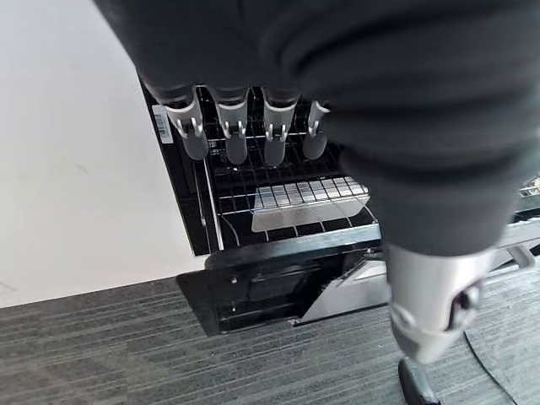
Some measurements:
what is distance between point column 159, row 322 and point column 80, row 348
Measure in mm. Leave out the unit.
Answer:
188
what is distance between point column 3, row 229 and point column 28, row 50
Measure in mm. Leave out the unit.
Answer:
336
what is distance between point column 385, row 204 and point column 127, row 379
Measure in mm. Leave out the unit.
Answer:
786
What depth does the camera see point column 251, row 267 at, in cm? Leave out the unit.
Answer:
18.7
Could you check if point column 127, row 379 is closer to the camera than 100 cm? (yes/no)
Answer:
yes
